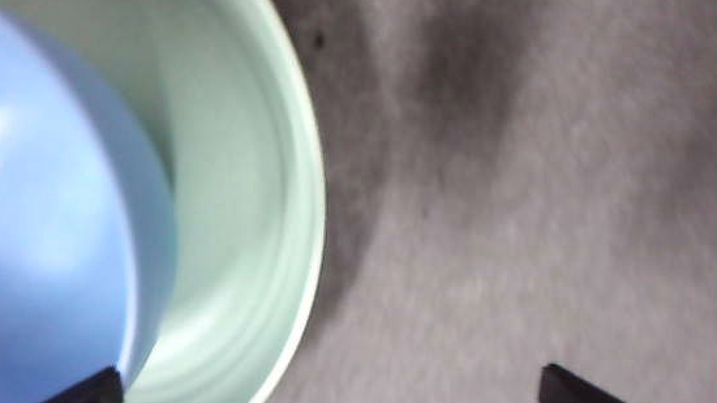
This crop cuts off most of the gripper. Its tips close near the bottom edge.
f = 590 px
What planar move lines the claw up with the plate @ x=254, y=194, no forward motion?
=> Left by 25 millimeters, up by 18 millimeters
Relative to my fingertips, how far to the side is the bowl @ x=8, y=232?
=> Left by 118 millimeters
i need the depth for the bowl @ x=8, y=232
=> About 216 millimeters
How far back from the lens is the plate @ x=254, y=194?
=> About 191 millimeters
